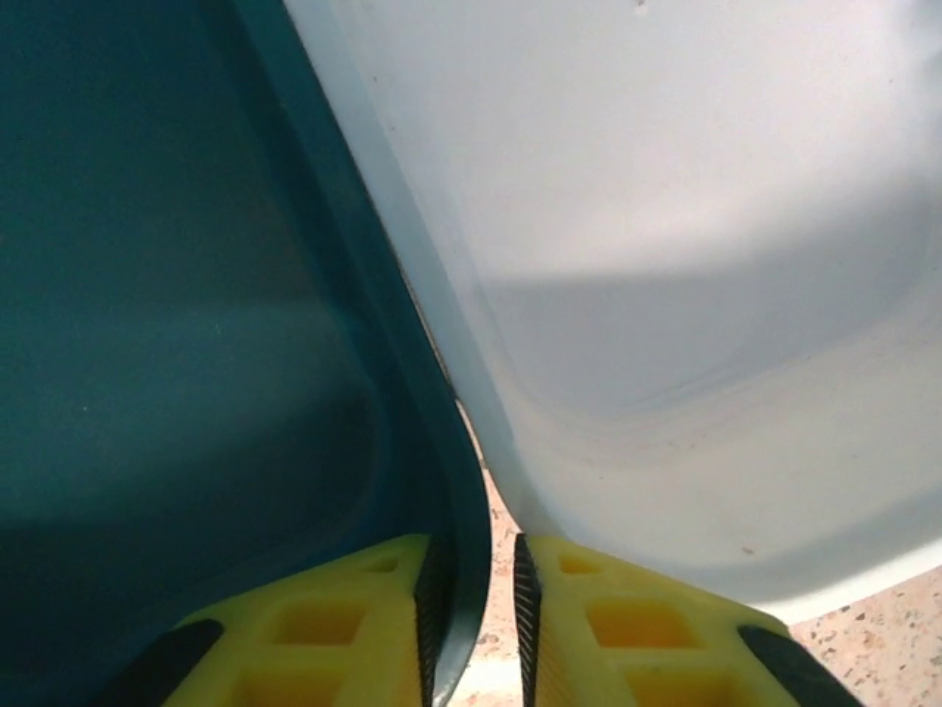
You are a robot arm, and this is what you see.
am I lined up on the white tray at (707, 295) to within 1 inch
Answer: no
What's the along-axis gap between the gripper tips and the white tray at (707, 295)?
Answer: About 7.4 centimetres.
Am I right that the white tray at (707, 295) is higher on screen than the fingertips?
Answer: Yes.
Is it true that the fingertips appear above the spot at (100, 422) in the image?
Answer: No.
